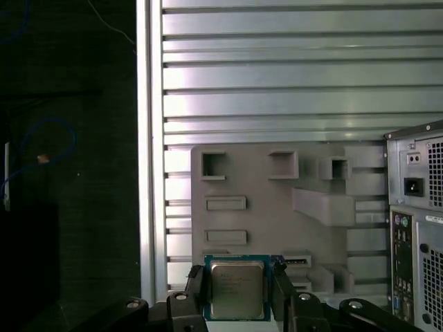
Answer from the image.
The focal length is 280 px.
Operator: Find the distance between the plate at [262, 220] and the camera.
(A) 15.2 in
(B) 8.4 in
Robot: A
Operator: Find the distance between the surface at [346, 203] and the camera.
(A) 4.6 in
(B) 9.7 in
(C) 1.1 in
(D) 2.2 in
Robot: B
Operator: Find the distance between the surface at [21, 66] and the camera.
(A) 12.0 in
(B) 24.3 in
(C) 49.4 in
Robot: C
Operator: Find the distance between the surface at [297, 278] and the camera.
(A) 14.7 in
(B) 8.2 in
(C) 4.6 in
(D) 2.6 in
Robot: A
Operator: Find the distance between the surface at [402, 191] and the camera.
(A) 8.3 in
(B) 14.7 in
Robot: B
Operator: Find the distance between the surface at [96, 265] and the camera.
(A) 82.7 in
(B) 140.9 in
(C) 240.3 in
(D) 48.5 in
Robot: D
